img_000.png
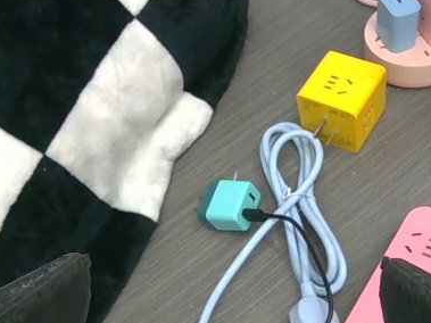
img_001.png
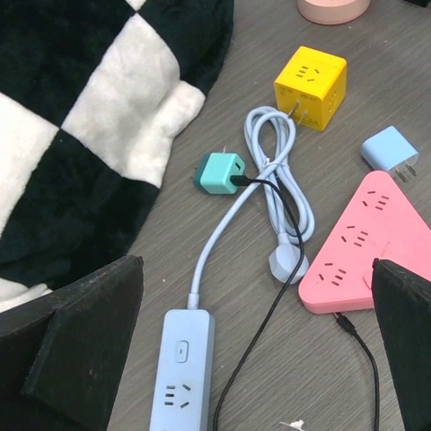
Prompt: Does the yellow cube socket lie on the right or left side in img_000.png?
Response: right

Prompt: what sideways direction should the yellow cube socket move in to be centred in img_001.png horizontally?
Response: left

